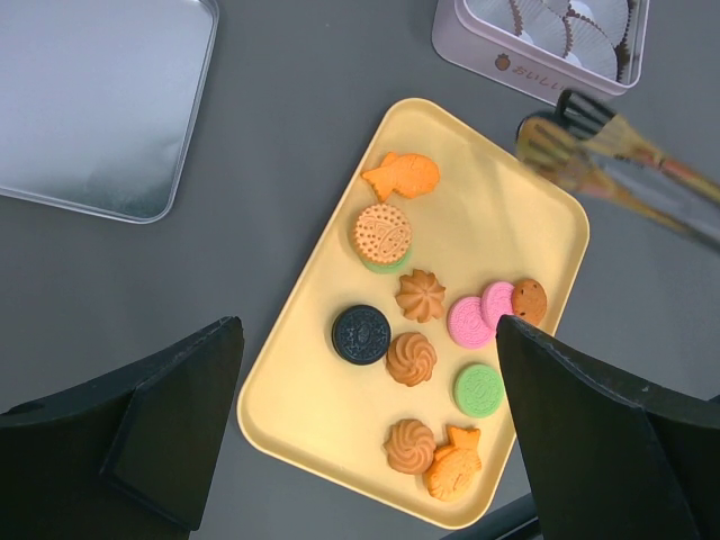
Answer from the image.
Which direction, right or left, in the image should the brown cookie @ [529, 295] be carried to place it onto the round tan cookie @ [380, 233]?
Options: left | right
left
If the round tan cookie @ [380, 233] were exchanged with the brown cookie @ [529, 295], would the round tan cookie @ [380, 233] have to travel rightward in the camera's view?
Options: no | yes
yes
